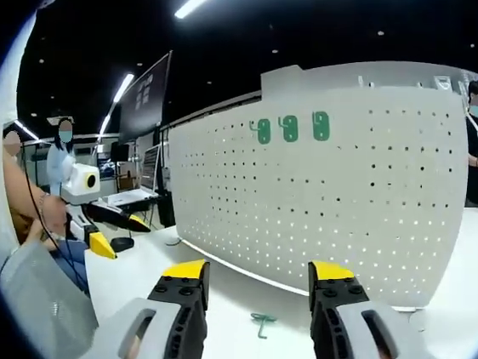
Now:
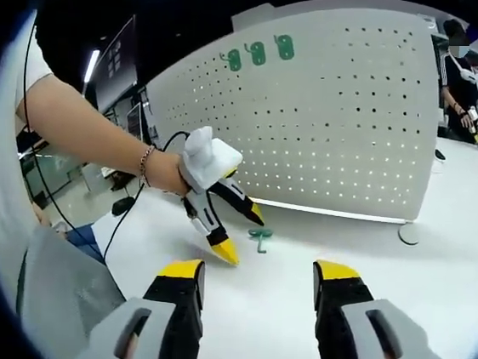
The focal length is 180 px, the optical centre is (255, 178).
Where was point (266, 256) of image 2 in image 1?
[267, 342]
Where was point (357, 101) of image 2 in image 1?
[388, 194]
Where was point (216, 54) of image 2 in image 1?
[245, 119]
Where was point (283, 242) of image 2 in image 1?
[287, 330]
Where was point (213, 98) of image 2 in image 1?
[235, 167]
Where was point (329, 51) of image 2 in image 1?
[367, 135]
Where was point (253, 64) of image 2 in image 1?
[284, 139]
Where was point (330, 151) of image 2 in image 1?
[351, 244]
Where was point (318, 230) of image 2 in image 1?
hidden
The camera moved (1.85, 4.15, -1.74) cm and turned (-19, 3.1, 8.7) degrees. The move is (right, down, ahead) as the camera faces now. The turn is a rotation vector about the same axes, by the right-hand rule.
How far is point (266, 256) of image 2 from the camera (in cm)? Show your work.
Match in image 1: (267, 342)
Lens distortion: too large to triangulate
Depth by eye ~ 27.7 cm
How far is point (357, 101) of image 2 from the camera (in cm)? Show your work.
Match in image 1: (388, 194)
Lens distortion: too large to triangulate
Depth by eye ~ 22.1 cm
